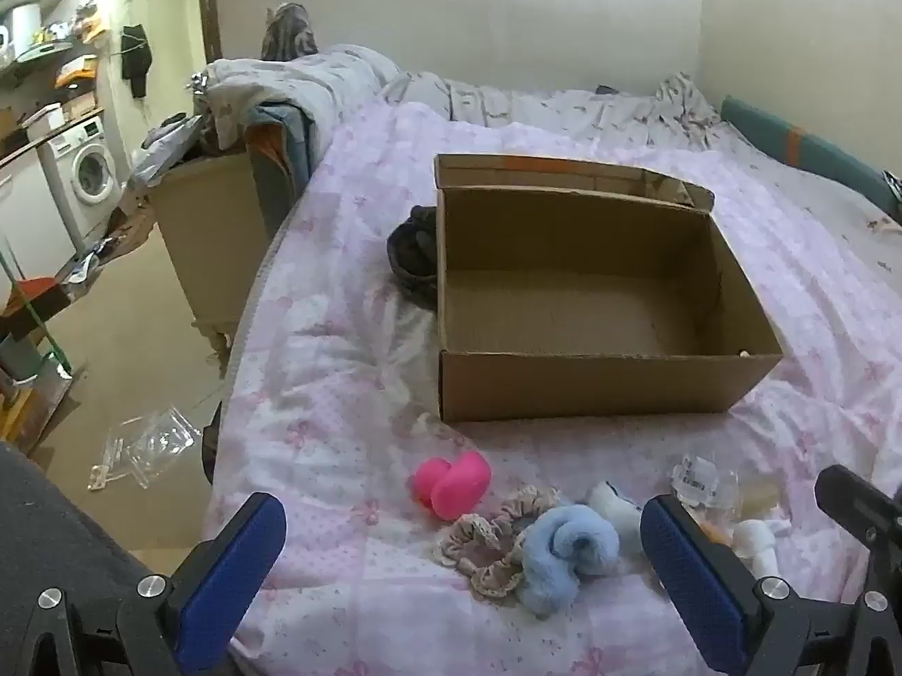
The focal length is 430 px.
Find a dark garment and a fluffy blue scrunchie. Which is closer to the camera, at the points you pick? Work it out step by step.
Dark garment: pixel (412, 247), depth ≈ 45.0 cm
Fluffy blue scrunchie: pixel (565, 553), depth ≈ 20.0 cm
Compare the depths: 20.0 < 45.0
Closer: fluffy blue scrunchie
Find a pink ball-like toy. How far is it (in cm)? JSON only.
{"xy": [454, 484], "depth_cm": 25.8}
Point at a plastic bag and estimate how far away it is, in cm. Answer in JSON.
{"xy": [143, 446], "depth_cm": 86.0}
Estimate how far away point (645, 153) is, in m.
0.90
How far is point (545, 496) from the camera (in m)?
0.25
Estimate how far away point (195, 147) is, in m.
0.69
